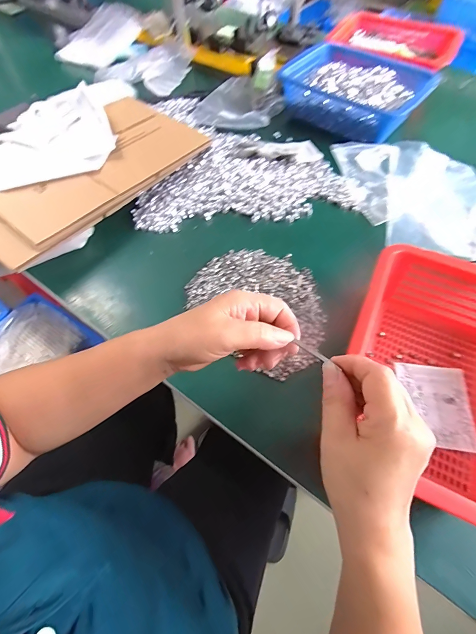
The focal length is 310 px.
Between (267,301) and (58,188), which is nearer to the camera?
(267,301)

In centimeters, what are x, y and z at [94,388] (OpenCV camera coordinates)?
(-13.6, 6.8, 28.9)

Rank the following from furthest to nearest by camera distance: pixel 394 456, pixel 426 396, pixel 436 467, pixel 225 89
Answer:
1. pixel 225 89
2. pixel 426 396
3. pixel 436 467
4. pixel 394 456

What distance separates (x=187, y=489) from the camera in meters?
0.57

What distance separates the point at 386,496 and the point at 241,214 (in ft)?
1.74

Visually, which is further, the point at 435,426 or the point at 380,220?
the point at 380,220

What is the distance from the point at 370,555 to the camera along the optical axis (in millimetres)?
196

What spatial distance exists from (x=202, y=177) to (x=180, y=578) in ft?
2.10

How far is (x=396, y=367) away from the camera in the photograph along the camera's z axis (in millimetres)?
435

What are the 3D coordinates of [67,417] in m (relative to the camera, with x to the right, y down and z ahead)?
(-0.169, 0.100, 0.303)

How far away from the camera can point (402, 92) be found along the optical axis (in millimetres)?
691

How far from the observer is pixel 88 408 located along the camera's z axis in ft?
0.99

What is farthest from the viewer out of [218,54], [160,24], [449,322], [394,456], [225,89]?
[160,24]

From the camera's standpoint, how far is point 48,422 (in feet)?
0.99

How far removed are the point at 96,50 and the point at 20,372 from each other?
1091 mm

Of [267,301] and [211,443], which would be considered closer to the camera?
[267,301]

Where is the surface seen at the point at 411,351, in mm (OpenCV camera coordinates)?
(256, 50, 450)

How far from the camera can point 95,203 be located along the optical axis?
1.742 feet

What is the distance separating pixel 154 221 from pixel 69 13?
115.5cm

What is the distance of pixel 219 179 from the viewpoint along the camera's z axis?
0.62m

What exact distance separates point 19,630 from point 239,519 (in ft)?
1.49

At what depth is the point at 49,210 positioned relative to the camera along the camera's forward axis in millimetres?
525

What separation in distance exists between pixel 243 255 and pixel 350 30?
0.82m
